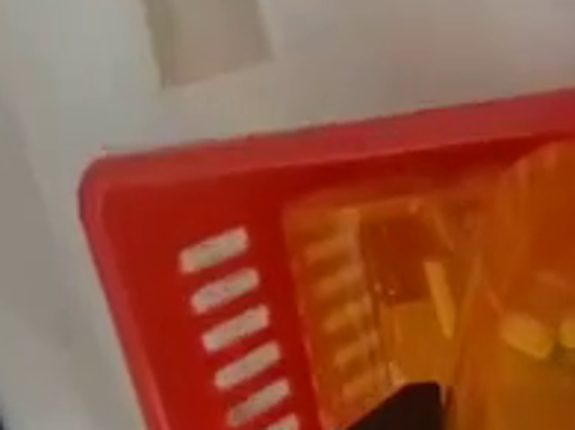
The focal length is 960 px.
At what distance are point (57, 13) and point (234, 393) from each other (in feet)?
0.335

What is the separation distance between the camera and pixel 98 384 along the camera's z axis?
0.263 meters

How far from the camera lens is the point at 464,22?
0.565 feet

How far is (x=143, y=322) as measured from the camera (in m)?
0.174

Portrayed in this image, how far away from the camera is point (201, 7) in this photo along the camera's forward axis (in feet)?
0.682

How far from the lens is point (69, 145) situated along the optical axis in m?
0.243

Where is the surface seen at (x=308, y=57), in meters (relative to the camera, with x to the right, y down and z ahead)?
(0.005, -0.031, 0.195)

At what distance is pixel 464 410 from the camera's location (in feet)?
0.287

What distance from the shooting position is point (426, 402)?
3.88 inches

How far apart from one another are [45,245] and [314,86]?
9.5 cm

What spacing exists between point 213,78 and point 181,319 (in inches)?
2.34

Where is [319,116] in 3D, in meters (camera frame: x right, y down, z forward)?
(0.007, -0.020, 0.197)

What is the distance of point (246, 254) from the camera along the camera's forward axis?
0.174 metres

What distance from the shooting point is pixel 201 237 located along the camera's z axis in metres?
0.173

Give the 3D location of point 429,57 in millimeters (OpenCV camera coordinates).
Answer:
(27, -29, 179)
